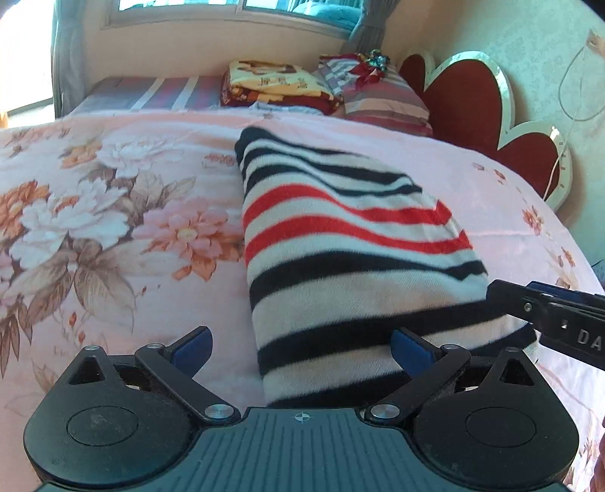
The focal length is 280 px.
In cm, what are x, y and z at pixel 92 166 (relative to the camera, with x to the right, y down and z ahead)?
(-24.4, -11.2, 24.5)

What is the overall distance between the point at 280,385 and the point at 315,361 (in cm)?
2.1

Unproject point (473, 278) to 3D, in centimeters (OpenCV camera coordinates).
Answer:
(13.7, 1.2, 20.0)

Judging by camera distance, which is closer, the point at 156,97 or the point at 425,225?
the point at 425,225

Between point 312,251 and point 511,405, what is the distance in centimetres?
13.2

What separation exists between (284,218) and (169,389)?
0.443 feet

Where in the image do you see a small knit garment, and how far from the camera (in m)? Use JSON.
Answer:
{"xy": [340, 249], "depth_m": 0.170}

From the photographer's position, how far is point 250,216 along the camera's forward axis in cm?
20.2

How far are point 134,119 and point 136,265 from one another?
0.270 m

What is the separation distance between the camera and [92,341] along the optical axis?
14.4cm

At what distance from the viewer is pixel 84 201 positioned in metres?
0.213

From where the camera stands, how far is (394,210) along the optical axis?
0.241 meters

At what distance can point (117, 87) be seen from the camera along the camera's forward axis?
3.549ft

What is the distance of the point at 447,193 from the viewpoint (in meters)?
0.385

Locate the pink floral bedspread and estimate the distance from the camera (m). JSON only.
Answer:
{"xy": [113, 211], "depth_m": 0.218}

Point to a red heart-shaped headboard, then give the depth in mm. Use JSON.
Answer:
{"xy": [465, 101], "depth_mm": 1129}

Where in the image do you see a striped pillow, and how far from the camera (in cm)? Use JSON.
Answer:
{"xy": [382, 98], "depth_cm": 108.7}

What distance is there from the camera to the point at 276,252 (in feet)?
0.560

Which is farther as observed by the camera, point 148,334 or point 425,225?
point 425,225

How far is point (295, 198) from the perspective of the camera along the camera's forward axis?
19.6cm

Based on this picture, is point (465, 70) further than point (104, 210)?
Yes
